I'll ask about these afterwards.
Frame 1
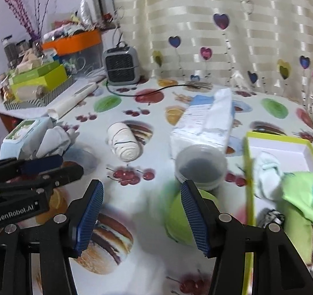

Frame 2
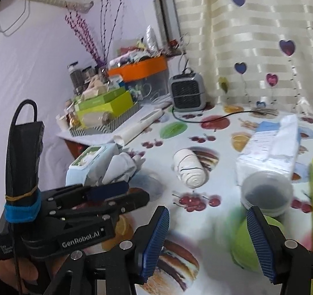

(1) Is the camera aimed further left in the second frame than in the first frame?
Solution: Yes.
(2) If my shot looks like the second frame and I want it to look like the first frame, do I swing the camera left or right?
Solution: Right.
